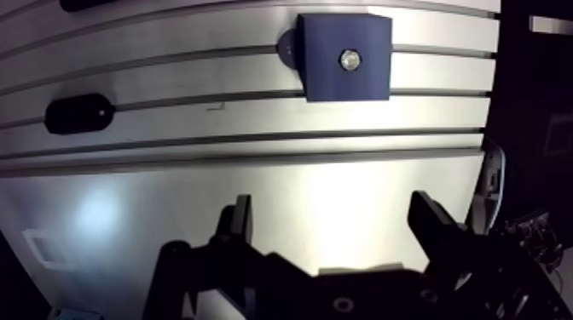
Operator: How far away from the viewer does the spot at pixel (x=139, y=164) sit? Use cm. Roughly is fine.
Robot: around 39 cm
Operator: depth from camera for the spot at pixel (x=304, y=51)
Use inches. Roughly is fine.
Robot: around 10 in
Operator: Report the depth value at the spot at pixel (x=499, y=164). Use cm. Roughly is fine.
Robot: around 37 cm
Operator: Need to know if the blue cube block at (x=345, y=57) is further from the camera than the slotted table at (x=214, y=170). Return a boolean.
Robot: false
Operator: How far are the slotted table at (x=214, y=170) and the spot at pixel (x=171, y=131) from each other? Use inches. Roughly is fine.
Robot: around 3 in
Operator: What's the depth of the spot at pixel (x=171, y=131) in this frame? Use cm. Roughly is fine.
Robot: around 37 cm
